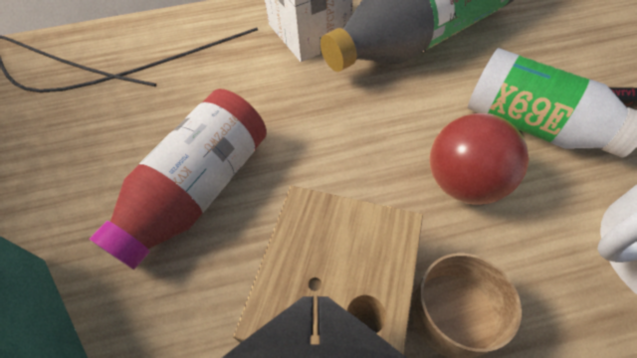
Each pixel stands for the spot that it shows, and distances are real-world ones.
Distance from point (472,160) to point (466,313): 8.5 cm
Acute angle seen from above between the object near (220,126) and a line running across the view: 60°
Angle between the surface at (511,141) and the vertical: 66°
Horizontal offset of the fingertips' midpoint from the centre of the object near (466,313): 7.4 cm
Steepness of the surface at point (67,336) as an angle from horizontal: 90°
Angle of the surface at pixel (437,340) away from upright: 1°
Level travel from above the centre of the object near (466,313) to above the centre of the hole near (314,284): 7.6 cm
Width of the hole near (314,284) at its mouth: 0.7 cm
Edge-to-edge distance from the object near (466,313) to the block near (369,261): 0.5 cm
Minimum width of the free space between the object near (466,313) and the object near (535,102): 11.6 cm
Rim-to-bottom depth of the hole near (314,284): 0.4 cm
